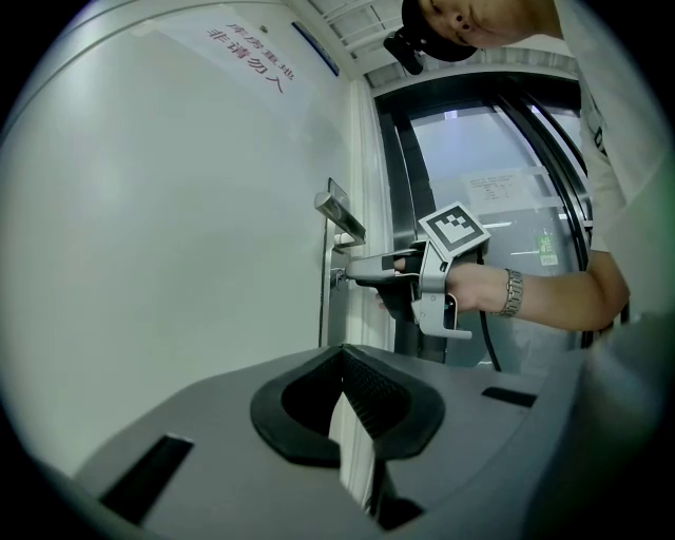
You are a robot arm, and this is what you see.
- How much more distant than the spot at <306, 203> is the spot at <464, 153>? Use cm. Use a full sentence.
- The depth gap between the spot at <306, 203> and the farther spot at <464, 153> is 35.3 cm.
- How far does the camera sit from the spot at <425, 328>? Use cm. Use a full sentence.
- The spot at <425, 328> lies at roughly 16.2 cm from the camera.
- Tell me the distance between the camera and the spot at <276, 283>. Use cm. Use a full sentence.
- The camera is separated from the spot at <276, 283> by 18.4 cm.
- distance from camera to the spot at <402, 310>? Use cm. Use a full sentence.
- From where the picture was taken, the spot at <402, 310> is about 22.0 cm away.
